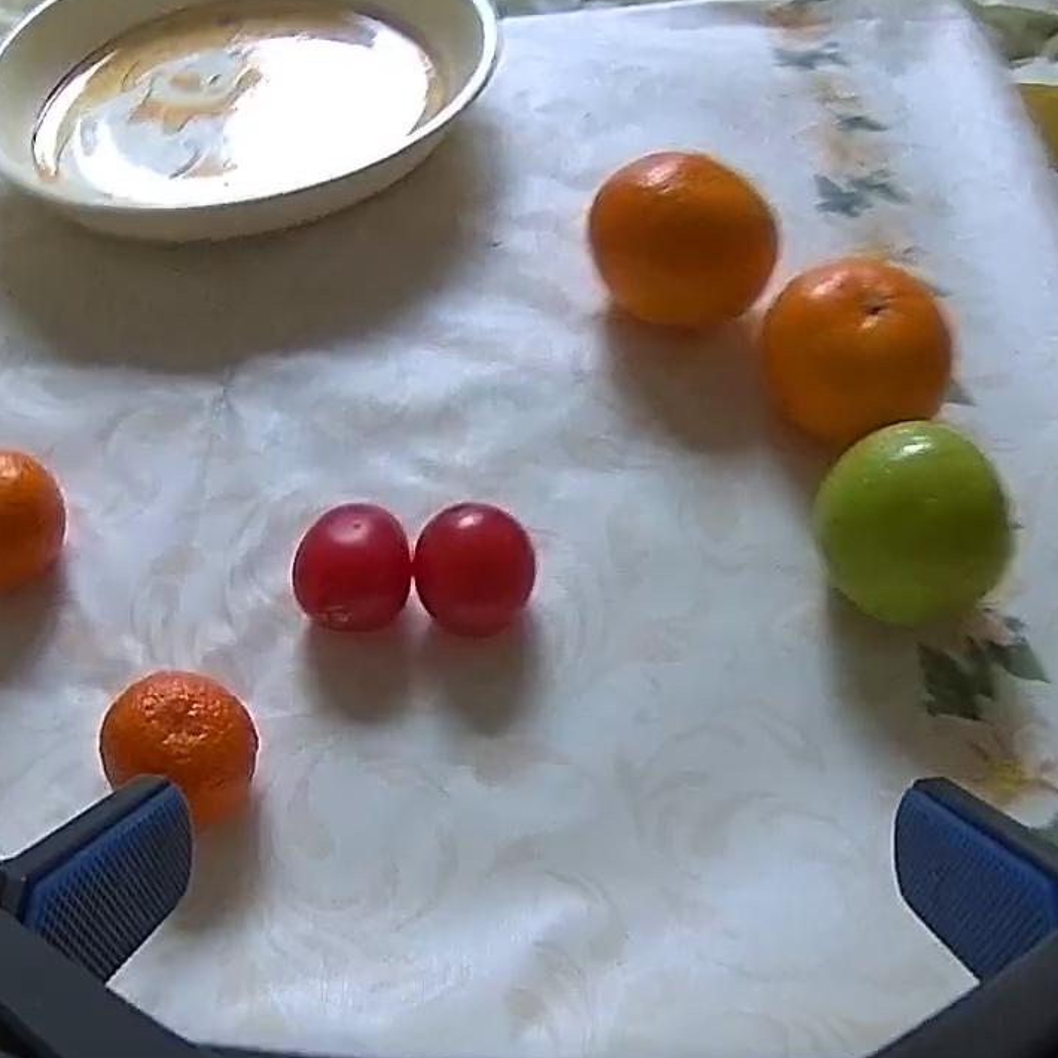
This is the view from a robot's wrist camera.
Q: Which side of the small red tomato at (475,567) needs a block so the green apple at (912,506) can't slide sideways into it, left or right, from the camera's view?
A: right
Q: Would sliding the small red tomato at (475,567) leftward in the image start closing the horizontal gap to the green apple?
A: no
